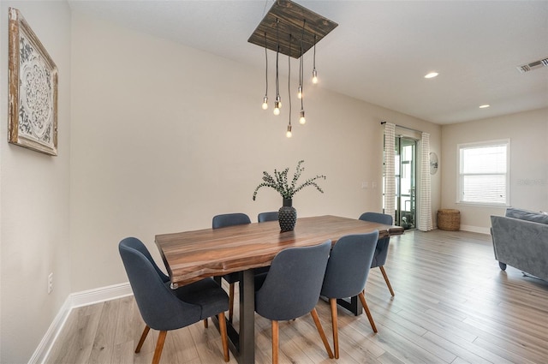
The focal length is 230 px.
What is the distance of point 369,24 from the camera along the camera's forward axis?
2.35 metres

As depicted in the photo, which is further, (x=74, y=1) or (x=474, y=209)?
(x=474, y=209)

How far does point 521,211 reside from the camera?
119 inches

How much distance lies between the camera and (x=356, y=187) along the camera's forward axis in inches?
177

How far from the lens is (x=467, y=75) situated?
11.3ft

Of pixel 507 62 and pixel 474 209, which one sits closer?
pixel 507 62

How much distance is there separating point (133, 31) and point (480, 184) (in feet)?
24.9

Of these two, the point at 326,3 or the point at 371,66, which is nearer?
the point at 326,3

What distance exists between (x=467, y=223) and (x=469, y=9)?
18.4ft

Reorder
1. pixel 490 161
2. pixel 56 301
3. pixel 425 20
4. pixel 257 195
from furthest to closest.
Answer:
1. pixel 490 161
2. pixel 257 195
3. pixel 425 20
4. pixel 56 301

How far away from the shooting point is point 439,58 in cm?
298

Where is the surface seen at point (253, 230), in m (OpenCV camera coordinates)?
(-0.19, 0.43, 2.05)

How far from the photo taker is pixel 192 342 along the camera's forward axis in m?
1.77

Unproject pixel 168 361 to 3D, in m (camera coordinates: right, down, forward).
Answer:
(-0.71, 1.21, 1.56)

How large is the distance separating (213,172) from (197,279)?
1.92 metres

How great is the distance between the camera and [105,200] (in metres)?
2.35

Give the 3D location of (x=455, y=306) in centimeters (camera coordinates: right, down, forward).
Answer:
(177, 121, 227)

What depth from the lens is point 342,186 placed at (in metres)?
4.29

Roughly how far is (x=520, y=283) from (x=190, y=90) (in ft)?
15.1

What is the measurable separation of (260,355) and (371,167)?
13.2ft

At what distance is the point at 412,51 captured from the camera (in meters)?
2.83

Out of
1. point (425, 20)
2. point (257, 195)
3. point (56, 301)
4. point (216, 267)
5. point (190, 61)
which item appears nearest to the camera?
point (216, 267)

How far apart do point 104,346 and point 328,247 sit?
5.93 feet
